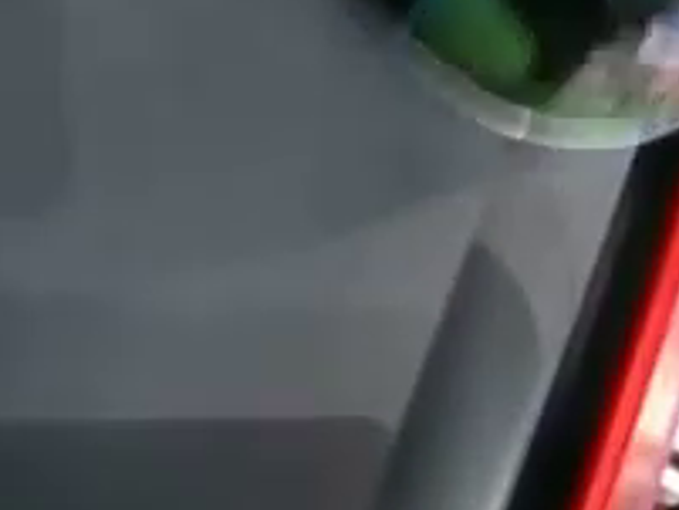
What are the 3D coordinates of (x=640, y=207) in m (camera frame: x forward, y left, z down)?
(0.176, -0.045, -0.007)

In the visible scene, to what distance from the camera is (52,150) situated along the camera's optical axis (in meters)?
0.15

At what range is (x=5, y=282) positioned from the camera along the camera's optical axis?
14.8 centimetres

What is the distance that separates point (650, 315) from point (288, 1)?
72 millimetres

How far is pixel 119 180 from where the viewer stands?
155 mm

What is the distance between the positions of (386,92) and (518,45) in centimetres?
2.3

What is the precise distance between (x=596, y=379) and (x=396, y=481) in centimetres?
3.6

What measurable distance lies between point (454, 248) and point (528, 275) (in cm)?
1.1

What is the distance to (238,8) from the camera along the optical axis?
165mm

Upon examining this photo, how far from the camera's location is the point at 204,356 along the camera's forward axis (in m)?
0.15

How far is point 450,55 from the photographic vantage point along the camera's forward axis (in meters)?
0.16

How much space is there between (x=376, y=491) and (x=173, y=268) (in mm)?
41

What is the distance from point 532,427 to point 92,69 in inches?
3.21

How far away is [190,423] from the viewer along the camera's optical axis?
0.488ft

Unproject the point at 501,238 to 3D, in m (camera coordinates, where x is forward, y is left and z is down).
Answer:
(0.165, -0.022, -0.002)

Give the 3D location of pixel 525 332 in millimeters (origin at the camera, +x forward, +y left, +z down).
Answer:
(162, -25, 11)

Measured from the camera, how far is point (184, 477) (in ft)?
0.48

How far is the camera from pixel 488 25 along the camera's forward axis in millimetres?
151
